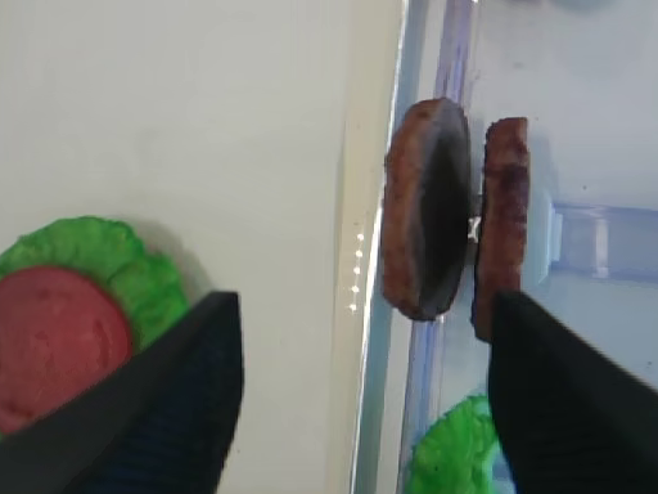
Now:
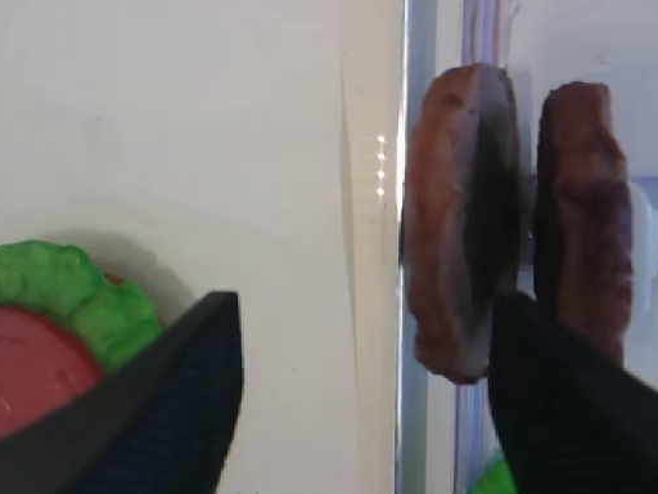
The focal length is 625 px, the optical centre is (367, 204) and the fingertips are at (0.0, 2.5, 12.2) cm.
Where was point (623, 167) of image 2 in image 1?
[527, 159]
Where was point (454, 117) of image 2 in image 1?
[422, 124]
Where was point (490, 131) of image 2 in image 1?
[447, 147]
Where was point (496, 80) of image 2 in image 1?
[456, 113]
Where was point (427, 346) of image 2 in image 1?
[390, 281]
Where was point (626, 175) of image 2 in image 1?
[528, 163]
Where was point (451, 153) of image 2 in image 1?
[418, 145]
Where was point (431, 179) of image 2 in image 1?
[403, 160]
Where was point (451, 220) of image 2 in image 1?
[415, 188]
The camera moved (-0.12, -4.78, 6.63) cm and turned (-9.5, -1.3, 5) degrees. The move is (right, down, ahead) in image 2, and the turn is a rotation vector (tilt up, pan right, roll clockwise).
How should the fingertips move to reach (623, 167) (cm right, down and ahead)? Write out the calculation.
Same point in image 1: (527, 159)
Lens distortion: small
With the camera's turn undone = (527, 159) rotated by (9.5, 1.3, -5) degrees = (538, 37)
Disparity in y = 37 - 167 = -130 px
Pixels from centre = 37 - 204 = -167 px
Depth = (focal length · move down - pixels from centre · move ahead) / disparity = (625 · (-4.78) - (-167) · 6.63) / (-130) = (-2987.5 - (-1107.21)) / (-130) = -1880.29 / (-130) = 14.5 cm
Right of the camera = (x - centre x) · depth / focal length = (623 - 367) · 14.5 / 625 = 5.9 cm
Down from the camera = (y - centre y) · depth / focal length = (167 - 204) · 14.5 / 625 = -0.9 cm
Offset = (right, down, depth) - fingertips = (5.9, -0.9, 14.5) - (0.0, 2.5, 12.2) = (5.9, -3.4, 2.3) cm
Between the fingers? no
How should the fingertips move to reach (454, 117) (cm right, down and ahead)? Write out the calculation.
Same point in image 1: (422, 124)
Lens distortion: small
With the camera's turn undone = (422, 124) rotated by (9.5, 1.3, -5) degrees = (427, 10)
Disparity in y = 10 - 117 = -107 px
Pixels from centre = 10 - 204 = -194 px
Depth = (focal length · move down - pixels from centre · move ahead) / disparity = (625 · (-4.78) - (-194) · 6.63) / (-107) = (-2987.5 - (-1286.22)) / (-107) = -1701.28 / (-107) = 15.9 cm
Right of the camera = (x - centre x) · depth / focal length = (454 - 367) · 15.9 / 625 = 2.2 cm
Down from the camera = (y - centre y) · depth / focal length = (117 - 204) · 15.9 / 625 = -2.2 cm
Offset = (right, down, depth) - fingertips = (2.2, -2.2, 15.9) - (0.0, 2.5, 12.2) = (2.2, -4.7, 3.7) cm
Between the fingers? no
